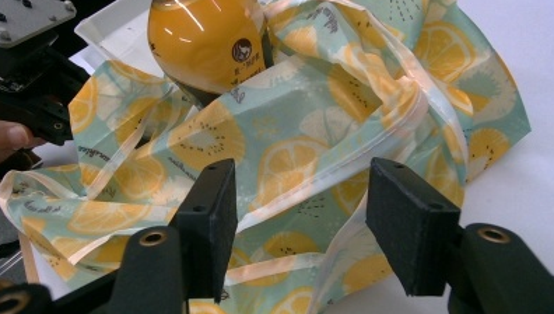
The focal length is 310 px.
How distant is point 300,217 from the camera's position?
148 mm

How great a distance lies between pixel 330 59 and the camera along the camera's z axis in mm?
139

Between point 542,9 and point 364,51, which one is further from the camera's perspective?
point 542,9

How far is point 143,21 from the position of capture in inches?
20.08

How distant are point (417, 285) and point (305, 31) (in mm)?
120

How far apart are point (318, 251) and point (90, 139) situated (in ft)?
0.484

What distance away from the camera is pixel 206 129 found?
0.530 ft

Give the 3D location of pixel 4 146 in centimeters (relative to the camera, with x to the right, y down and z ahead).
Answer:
(-19.5, -0.7, 21.6)

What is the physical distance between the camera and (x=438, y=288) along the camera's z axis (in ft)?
0.238

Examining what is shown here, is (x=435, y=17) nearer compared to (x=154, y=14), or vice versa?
(x=154, y=14)

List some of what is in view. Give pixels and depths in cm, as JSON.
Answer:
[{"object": "bottle", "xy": [207, 41], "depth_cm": 13.8}]

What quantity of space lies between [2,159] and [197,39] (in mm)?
204

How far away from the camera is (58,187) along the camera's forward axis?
192 millimetres

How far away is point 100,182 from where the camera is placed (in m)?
0.184

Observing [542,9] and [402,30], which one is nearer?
[402,30]

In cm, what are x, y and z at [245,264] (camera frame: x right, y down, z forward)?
(-1.7, 5.6, 15.9)

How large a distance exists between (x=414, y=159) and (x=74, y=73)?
0.272 meters

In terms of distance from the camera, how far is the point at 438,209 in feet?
0.222
